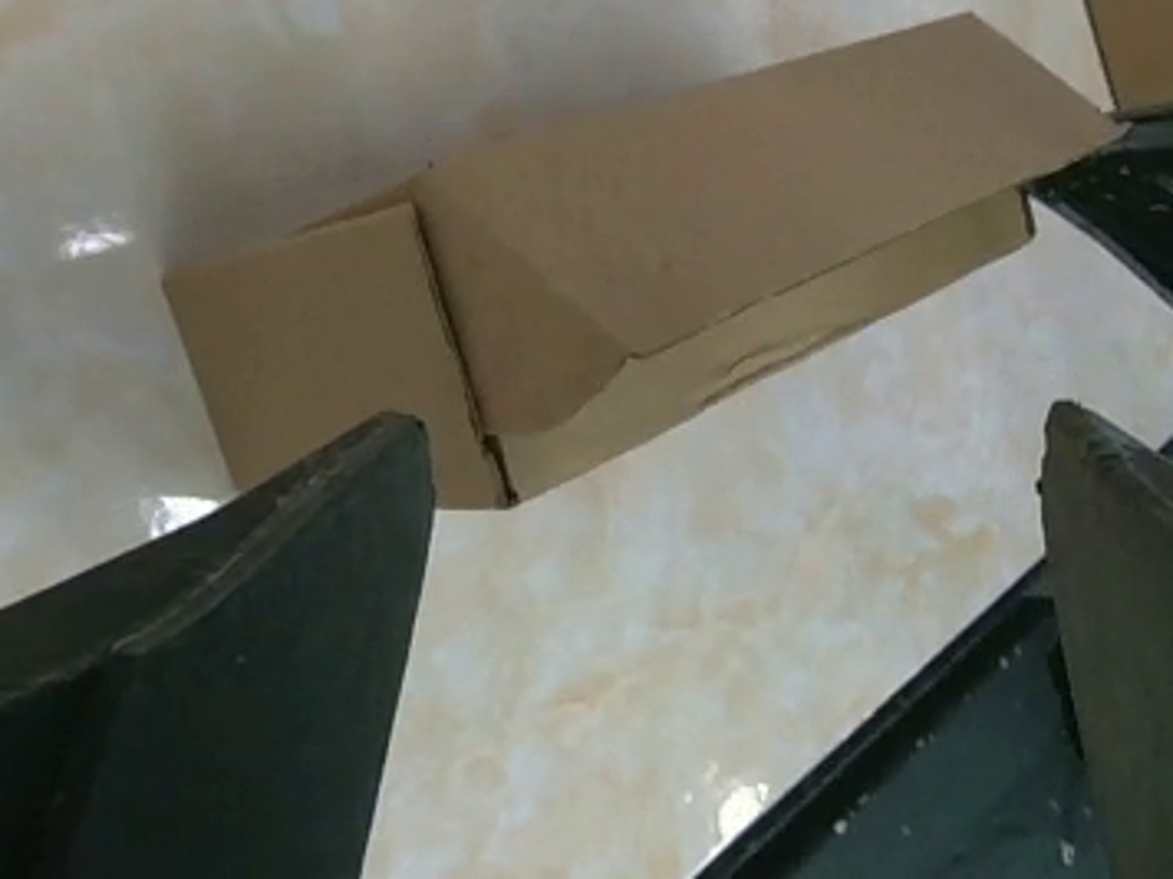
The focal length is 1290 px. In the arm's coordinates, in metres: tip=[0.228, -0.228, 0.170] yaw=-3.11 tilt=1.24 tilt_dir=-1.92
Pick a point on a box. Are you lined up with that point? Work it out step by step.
Box: pixel (578, 281)
Where the gripper would land if lowered vertically: (165, 481)
Gap right in the picture ≈ 0.013 m
Gap up in the picture ≈ 0.027 m
Picture right, in the arm's axes = (cos(yaw), sin(yaw)) = (cos(-3.11), sin(-3.11)) = (-1.000, -0.032)
Picture up, in the arm's axes = (-sin(yaw), cos(yaw)) = (0.032, -1.000)
Move = gap right * picture right + gap up * picture up = 0.013 * (-1.000, -0.032) + 0.027 * (0.032, -1.000) = (-0.012, -0.027) m
New position = tip + move = (0.228, -0.228) + (-0.012, -0.027) = (0.216, -0.255) m
Distance to move = sqrt((-0.012)^2 + (-0.027)^2) = 0.030 m
Lined up (within 0.02 m)? 0.030 >= 0.02, so no
